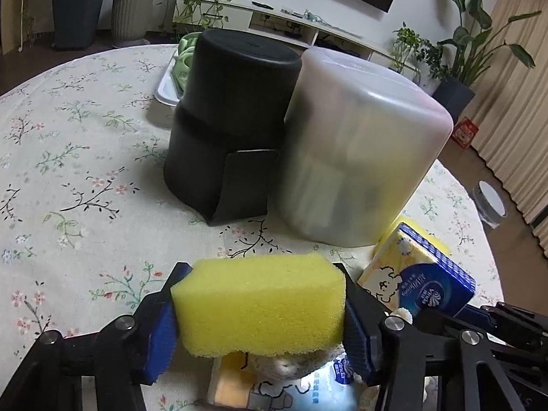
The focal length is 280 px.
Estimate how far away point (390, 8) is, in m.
1.752
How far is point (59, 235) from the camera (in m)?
0.146
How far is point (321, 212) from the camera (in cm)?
18.7
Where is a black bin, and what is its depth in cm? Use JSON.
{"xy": [229, 128], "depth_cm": 15.8}
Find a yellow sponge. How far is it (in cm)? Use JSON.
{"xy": [258, 309], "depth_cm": 8.4}
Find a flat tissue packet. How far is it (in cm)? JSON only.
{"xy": [283, 393], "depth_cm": 10.1}
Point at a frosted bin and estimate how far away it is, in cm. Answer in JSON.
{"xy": [354, 155], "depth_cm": 15.4}
